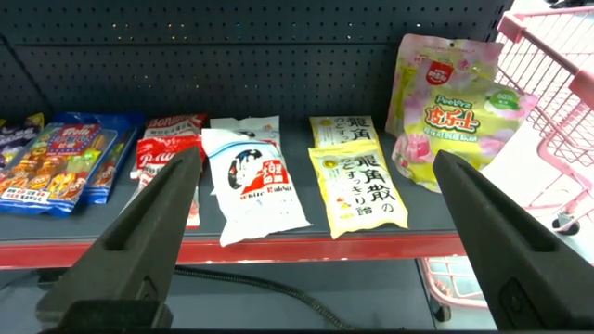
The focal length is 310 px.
yellow packet visible? Yes or no? -> Yes
Find a white candy bag. Give the pixel, then the depth in mm. -> column 255, row 181, 458 mm
Where in the image can you see a green-and-pink pouch? -> column 456, row 121
